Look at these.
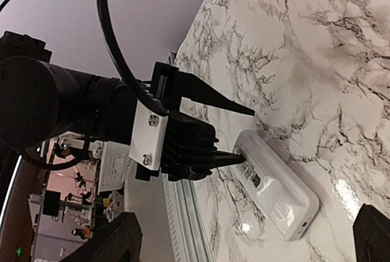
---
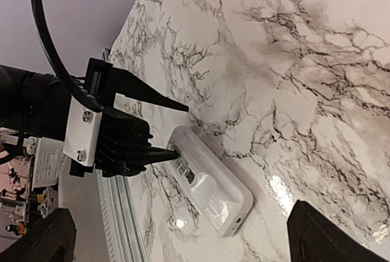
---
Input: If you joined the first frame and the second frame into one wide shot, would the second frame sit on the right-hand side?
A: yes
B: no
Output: A
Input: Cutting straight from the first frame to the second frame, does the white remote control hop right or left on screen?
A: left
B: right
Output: A
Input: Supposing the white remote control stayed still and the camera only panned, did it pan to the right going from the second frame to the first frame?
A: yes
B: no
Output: B
